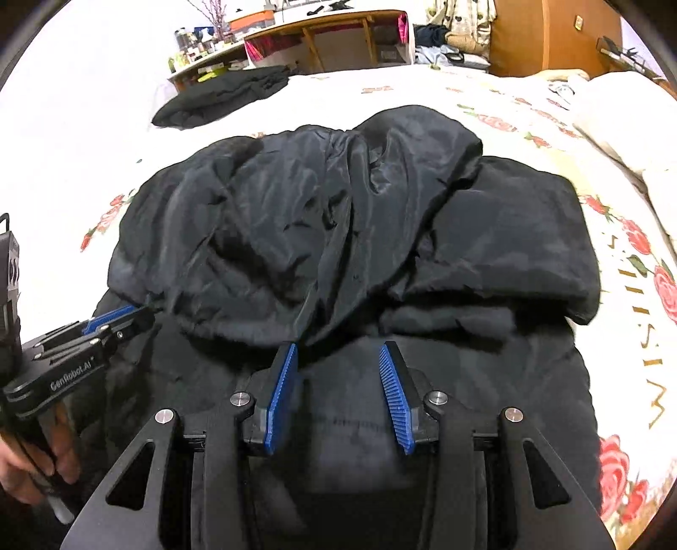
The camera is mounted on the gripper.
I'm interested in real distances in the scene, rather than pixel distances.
* **the spot at pixel x=191, y=97 ↔ the spot at pixel x=122, y=229 distance:** 0.656 metres
* **camera range to the spot at pixel x=428, y=102:** 0.464 metres
* **point-to-point distance the spot at pixel x=324, y=467–the spot at pixel x=428, y=102:** 0.658 metres
* **range to the spot at pixel x=412, y=102:** 0.470 metres
